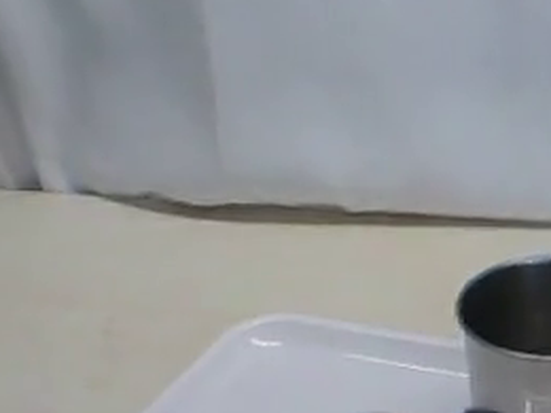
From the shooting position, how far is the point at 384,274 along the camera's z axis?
2.050ft

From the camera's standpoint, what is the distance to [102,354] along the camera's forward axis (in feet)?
1.944

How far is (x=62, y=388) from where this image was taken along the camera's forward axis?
56.8 centimetres

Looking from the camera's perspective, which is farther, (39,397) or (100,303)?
(100,303)

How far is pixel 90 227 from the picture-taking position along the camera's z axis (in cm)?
75.1

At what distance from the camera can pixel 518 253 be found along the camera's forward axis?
0.623m

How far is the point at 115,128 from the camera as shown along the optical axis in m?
0.759

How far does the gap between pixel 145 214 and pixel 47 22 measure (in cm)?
14.5

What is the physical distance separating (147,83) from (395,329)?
266mm

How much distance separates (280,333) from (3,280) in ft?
0.710

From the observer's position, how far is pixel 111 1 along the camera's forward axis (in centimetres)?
71.1

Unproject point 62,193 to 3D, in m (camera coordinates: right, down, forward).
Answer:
(-0.159, -0.009, 0.814)

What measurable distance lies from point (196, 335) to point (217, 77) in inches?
7.27

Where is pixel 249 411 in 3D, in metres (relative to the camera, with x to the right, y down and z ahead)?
(-0.013, 0.102, 0.520)

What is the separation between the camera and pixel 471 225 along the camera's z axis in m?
0.664

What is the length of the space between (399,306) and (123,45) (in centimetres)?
27.2

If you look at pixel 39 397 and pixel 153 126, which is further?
pixel 153 126

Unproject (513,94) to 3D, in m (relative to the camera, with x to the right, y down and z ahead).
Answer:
(0.142, -0.067, 0.614)

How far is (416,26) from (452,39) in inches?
0.90

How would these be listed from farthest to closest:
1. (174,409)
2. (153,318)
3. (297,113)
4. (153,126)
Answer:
1. (153,126)
2. (297,113)
3. (153,318)
4. (174,409)

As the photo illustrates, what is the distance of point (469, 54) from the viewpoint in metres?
0.614

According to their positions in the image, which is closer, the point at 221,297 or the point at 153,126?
the point at 221,297

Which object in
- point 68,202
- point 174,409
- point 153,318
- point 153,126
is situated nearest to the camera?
point 174,409
